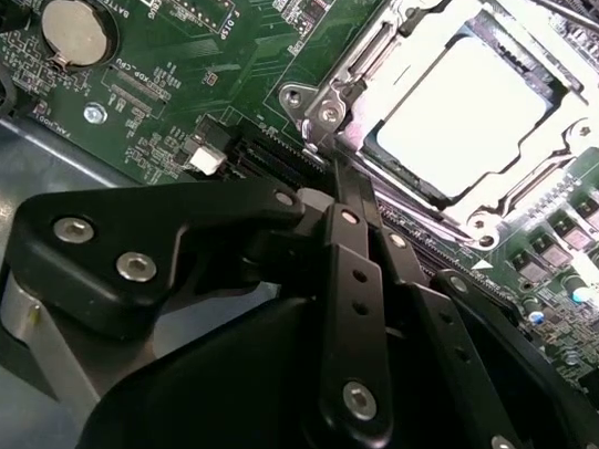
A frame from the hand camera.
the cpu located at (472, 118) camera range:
0.139 meters
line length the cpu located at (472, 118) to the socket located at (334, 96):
0.045 meters
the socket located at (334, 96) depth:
0.141 meters
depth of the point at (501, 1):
0.124 meters
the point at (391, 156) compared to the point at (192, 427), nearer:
the point at (192, 427)
